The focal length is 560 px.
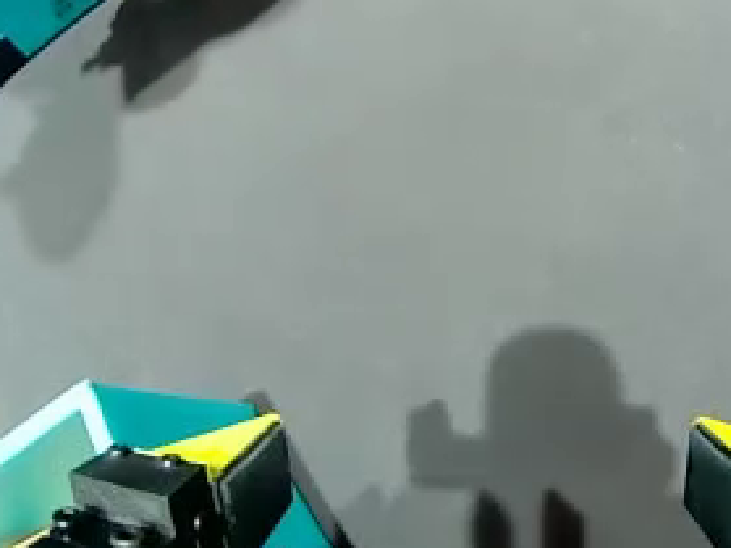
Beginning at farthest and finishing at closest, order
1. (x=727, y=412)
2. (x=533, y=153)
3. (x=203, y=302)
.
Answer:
(x=203, y=302)
(x=533, y=153)
(x=727, y=412)

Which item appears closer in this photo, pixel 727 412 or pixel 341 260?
pixel 727 412

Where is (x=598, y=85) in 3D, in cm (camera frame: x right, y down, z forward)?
(14.2, -11.9, 31.0)

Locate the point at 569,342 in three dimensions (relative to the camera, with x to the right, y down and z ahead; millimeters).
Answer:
(107, 37, 279)

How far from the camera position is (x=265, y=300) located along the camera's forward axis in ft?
1.071

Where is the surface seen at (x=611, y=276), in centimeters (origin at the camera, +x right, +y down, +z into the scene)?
(13.3, 0.3, 28.1)

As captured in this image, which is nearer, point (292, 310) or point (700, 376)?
point (700, 376)

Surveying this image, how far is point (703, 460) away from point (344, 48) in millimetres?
341

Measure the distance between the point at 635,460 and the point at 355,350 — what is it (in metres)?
0.163

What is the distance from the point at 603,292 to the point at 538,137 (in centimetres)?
10.1

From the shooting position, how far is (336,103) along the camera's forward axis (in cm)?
34.9

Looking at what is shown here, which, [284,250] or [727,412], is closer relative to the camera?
[727,412]

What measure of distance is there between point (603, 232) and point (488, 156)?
8.1 centimetres

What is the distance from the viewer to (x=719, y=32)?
0.298 meters

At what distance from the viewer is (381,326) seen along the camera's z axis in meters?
0.306

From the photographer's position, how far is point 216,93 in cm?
37.6

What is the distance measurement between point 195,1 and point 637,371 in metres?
0.427

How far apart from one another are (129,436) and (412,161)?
0.728 ft

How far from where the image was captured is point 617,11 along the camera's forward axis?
320mm

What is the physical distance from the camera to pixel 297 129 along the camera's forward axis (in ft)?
1.151

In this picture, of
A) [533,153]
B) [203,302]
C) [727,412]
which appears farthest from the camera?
[203,302]

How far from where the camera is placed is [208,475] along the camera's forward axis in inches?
3.32

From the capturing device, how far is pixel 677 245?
275 millimetres
